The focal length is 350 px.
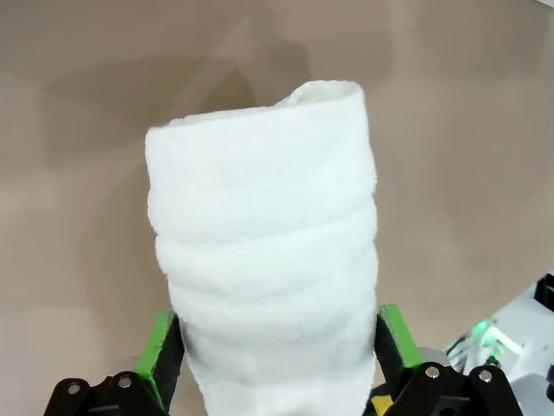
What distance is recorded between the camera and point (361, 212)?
116 millimetres

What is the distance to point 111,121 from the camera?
14.5 centimetres

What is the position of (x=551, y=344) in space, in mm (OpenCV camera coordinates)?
(469, 227, 432)

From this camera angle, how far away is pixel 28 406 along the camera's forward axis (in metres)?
0.150

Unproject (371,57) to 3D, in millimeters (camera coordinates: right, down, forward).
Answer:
(55, -88, 188)

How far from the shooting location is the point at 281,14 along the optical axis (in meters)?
0.163

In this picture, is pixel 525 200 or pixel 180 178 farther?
pixel 525 200

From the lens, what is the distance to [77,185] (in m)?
0.144

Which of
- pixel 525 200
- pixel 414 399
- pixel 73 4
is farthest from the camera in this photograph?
pixel 525 200

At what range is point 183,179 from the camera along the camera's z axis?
102mm

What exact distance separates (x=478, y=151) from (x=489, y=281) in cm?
12.9

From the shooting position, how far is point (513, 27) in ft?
0.769

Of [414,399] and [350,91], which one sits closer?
[414,399]

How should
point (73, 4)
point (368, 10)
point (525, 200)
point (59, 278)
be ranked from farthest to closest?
point (525, 200) > point (368, 10) > point (59, 278) > point (73, 4)

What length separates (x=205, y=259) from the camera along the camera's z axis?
0.107m

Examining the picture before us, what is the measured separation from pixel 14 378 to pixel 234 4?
23.9 cm

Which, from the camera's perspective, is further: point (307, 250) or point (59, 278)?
point (59, 278)

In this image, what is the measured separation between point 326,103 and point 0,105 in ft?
0.473

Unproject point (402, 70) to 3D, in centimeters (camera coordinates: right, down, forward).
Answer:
(7.8, -8.6, 19.7)

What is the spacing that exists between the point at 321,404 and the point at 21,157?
0.562ft

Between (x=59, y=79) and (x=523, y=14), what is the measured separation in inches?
14.66

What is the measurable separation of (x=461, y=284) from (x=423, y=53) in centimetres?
18.8

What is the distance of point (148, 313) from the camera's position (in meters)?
0.170
